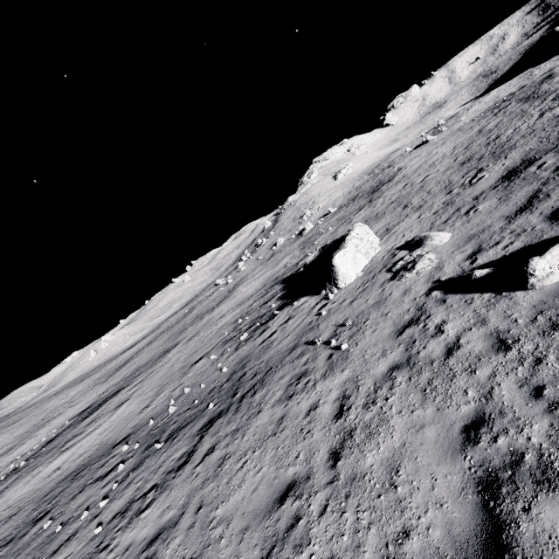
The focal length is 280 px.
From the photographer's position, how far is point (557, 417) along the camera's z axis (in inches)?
176

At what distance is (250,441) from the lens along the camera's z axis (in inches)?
339

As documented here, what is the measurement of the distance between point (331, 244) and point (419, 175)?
60.8 ft

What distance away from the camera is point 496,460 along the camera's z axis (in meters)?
4.46

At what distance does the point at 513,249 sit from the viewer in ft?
29.8

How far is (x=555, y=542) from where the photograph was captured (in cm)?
338

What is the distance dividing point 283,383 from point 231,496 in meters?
3.97

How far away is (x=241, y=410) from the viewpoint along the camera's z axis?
10.6 metres

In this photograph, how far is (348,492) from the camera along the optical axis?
17.9 feet

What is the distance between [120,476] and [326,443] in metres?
10.2

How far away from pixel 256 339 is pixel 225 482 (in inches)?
371

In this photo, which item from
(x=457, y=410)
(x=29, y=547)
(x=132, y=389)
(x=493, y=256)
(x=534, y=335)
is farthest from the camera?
(x=132, y=389)

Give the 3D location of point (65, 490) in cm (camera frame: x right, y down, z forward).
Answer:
(-1058, 1045, 1384)

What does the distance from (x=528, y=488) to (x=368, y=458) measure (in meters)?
2.62

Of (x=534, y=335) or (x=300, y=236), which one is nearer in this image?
(x=534, y=335)

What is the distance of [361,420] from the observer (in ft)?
22.2

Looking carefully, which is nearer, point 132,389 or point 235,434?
point 235,434

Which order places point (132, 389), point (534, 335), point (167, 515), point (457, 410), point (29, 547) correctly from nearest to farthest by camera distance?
point (457, 410) < point (534, 335) < point (167, 515) < point (29, 547) < point (132, 389)

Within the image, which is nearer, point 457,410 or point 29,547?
point 457,410

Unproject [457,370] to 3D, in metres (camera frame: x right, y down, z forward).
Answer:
(4.05, 2.08, 6.37)

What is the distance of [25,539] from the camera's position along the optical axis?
1175 cm

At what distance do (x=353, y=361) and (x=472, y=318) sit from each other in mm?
3565

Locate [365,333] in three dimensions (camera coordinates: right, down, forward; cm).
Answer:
(309, 193, 1002)
